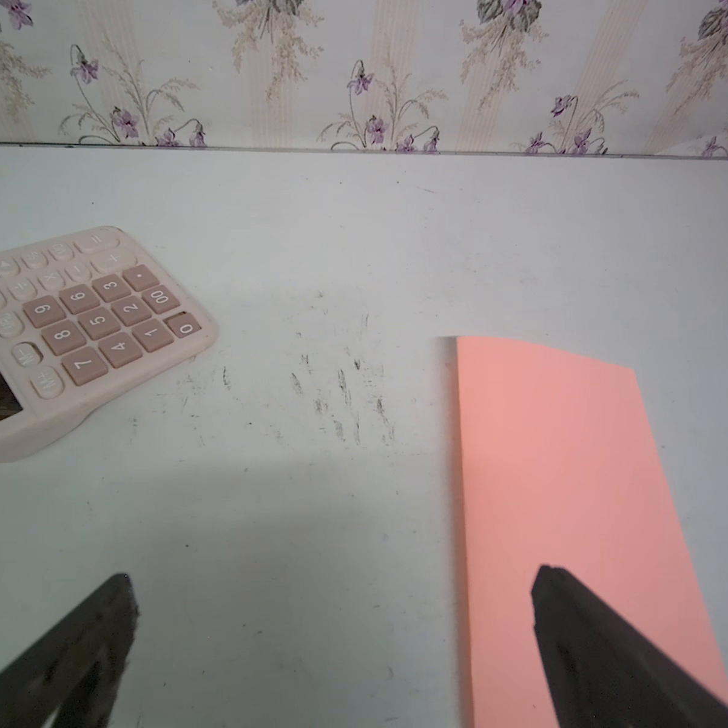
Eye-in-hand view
Question: How far would the fingers have to move in a straight line to touch the salmon-pink rectangular paper sheet seen at (573, 480)?
Answer: 16 centimeters

